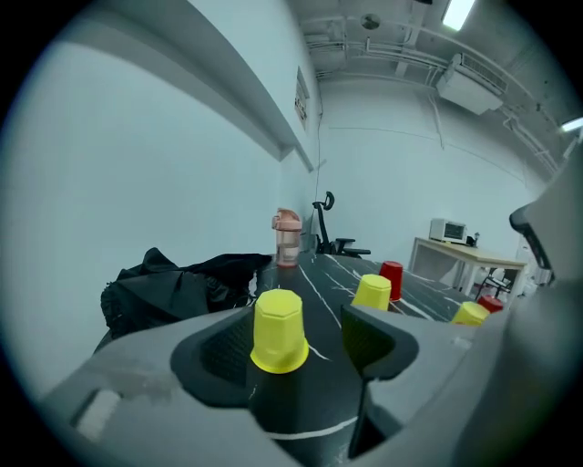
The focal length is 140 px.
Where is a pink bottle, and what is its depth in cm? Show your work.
Position in the image: (286, 224)
Edges: (276, 237), (299, 237)
Apparent size = 299 - 276 = 23 px
Actual size ≈ 7.2 cm
Distance = focal length × actual size / apparent size = 140 × 7.2 / 23 = 43.8 cm
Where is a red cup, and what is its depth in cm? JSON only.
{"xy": [392, 270], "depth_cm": 25.6}
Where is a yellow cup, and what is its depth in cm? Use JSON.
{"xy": [373, 292], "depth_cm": 17.2}
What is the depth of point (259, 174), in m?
0.80
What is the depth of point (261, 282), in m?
0.32
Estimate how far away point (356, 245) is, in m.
1.63
